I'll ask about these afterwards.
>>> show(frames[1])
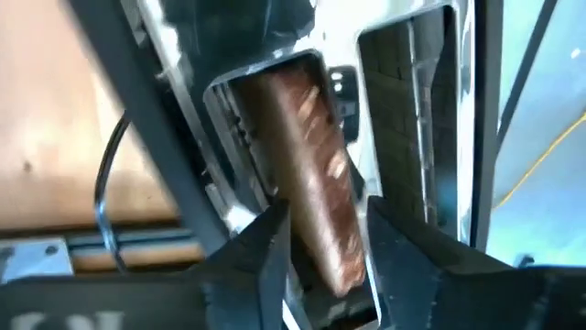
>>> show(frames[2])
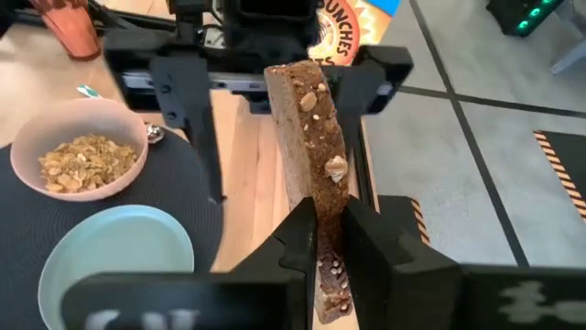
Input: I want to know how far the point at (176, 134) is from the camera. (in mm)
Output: Estimated at 551 millimetres.
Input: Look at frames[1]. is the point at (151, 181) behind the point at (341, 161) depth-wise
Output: yes
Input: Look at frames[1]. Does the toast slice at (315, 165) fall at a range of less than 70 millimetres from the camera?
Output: no
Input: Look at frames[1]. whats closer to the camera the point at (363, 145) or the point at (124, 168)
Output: Pretty sure it's the point at (363, 145).
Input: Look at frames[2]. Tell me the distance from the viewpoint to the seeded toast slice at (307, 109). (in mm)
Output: Estimated at 91 millimetres.
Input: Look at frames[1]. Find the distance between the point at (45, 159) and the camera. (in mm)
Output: I'd say 243 millimetres.
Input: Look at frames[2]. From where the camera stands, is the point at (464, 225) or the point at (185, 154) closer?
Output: the point at (185, 154)
